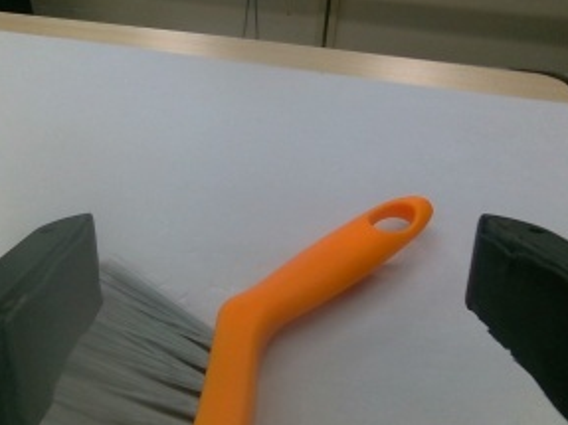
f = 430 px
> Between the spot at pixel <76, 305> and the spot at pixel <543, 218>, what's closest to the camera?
Pretty sure it's the spot at pixel <76, 305>.
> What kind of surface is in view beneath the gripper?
It is a plain white tabletop with a light wood-coloured edge.
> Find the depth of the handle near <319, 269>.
Around 17.7 centimeters.
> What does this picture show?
A brush with an orange handle and grey bristles lies on a white surface between two dark gripper fingers.
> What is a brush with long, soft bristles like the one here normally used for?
It is normally used for sweeping up dust and crumbs.
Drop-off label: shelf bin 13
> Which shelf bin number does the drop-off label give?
The label gives shelf bin 13.
